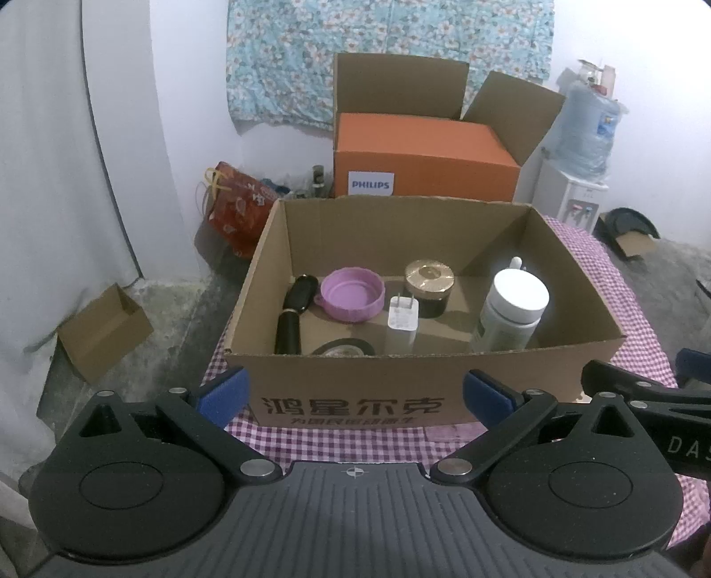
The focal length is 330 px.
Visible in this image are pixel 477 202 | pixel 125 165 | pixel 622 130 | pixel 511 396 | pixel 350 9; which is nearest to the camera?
pixel 511 396

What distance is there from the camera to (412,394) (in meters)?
0.22

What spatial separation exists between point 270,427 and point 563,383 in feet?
0.81

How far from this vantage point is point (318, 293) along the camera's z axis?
0.38 m

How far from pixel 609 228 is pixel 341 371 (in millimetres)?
1756

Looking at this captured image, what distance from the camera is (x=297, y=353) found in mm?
304

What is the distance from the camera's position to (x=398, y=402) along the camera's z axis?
229 mm

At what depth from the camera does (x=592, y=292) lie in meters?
0.24

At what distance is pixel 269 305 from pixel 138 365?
0.77m

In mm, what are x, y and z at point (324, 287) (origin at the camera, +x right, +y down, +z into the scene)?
(-35, -5, 358)

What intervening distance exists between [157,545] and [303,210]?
0.34 metres

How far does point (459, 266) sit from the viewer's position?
39.9 cm

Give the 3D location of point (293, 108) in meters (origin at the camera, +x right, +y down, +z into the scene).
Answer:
(-0.255, -0.733, 1.168)

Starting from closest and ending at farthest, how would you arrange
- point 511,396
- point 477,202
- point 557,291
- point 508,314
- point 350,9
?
1. point 511,396
2. point 508,314
3. point 557,291
4. point 477,202
5. point 350,9

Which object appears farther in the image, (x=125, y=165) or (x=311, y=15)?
(x=311, y=15)

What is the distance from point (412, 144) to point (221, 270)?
2.589 feet

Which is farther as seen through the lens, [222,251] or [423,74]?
[222,251]

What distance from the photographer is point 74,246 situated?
733mm

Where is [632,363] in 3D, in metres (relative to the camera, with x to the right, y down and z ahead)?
(0.337, 0.086, 0.298)

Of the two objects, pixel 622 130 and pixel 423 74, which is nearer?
pixel 423 74

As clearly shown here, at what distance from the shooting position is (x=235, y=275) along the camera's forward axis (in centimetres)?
109.5

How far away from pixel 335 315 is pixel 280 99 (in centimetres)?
115.5

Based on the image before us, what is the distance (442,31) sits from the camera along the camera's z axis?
0.93 metres
